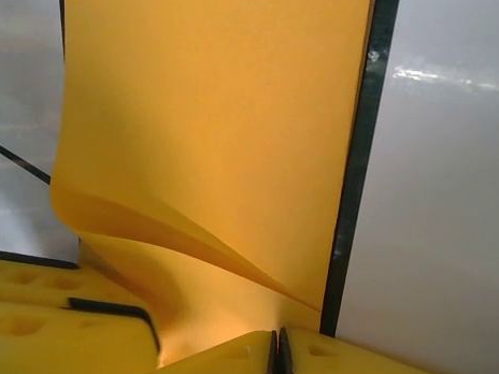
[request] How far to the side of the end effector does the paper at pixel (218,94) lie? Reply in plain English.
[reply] To line the gripper up with the paper at pixel (218,94), it needs to move 1.3 cm left.
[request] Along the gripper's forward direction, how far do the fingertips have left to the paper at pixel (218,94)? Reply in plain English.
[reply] In the pointing direction, the distance still to close between the jaws and the paper at pixel (218,94) is 2.1 cm.
